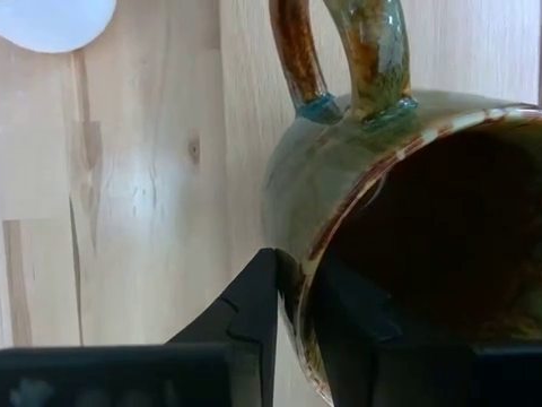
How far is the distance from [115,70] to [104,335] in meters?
0.182

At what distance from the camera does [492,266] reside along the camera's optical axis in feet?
0.437

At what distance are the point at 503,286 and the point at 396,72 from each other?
0.088m

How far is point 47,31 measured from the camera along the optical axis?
196 mm

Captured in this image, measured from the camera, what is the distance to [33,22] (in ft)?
0.593

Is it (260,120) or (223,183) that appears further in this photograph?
(223,183)

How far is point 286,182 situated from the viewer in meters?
0.106

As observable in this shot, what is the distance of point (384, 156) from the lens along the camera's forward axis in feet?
0.253

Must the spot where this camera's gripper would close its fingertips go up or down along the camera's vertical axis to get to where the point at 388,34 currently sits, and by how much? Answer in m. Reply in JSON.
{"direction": "up", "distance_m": 0.057}

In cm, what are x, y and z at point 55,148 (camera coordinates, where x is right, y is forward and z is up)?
(-14.3, 24.1, 3.6)

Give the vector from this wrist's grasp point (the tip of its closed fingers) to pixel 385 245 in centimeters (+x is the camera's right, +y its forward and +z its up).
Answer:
(3.8, 4.3, 0.1)

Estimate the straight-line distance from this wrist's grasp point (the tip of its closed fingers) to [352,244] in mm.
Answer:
49

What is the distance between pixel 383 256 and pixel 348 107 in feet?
0.236

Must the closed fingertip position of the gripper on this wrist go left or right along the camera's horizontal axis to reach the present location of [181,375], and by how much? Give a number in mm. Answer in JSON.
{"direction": "left", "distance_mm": 18}

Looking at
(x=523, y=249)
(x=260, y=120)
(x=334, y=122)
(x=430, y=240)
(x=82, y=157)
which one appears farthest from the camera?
(x=82, y=157)

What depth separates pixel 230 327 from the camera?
0.062 metres

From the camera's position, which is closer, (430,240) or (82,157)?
(430,240)

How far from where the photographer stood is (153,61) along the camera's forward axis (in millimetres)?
244

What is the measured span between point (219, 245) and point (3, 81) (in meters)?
0.176

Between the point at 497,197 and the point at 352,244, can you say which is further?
the point at 352,244

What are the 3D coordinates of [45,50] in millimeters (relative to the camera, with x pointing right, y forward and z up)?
(-139, 223, 94)

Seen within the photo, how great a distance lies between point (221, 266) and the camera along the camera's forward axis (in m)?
0.262

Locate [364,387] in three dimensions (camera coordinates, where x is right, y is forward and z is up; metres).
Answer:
(0.017, 0.067, -0.034)

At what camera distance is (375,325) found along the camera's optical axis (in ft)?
0.215

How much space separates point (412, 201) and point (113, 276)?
0.665 ft

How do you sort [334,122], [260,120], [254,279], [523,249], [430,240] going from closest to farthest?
[254,279]
[334,122]
[523,249]
[430,240]
[260,120]

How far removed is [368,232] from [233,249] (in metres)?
0.131
